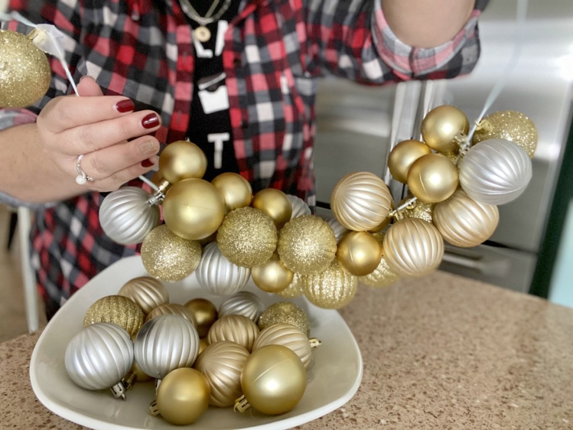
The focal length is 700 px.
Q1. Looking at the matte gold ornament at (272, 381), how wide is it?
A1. ~1.7 inches.

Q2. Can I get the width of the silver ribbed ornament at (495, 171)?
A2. ~2.0 inches.

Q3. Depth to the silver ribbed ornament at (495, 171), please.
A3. ~18.6 inches.

